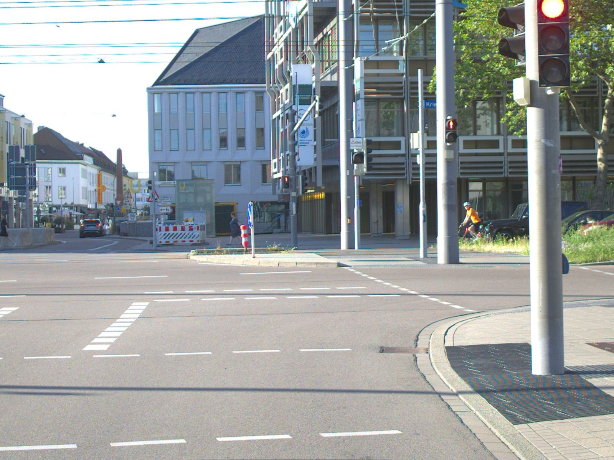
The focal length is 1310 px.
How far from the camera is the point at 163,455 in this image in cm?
800

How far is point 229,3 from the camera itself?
34293 mm

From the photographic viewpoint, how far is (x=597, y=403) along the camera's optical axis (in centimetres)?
984

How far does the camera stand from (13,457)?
7.91m

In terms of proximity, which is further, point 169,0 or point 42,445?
point 169,0

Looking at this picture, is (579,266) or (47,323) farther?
(579,266)

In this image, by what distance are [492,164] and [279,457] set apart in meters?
59.8

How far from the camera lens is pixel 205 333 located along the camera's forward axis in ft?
50.4

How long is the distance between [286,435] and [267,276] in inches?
678

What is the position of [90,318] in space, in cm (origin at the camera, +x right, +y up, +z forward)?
(-291, -119, 1769)

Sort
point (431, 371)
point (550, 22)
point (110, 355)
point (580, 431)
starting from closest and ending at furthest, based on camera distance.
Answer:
point (580, 431), point (431, 371), point (110, 355), point (550, 22)

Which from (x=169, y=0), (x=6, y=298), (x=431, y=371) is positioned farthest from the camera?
(x=169, y=0)

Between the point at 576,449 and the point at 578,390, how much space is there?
2.44 meters

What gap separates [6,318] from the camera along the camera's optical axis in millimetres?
17743

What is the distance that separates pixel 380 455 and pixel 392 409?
5.85 feet

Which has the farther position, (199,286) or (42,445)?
(199,286)

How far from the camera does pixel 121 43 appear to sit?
34.0 meters

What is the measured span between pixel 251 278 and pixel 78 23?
1394 cm

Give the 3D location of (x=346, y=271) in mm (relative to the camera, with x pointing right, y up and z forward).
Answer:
(812, -863, 27229)

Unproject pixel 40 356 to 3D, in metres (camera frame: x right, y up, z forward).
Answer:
(-2.65, -1.25, 13.00)

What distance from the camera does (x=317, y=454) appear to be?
26.7 feet

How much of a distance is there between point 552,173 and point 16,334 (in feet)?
177

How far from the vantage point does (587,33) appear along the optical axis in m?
56.4
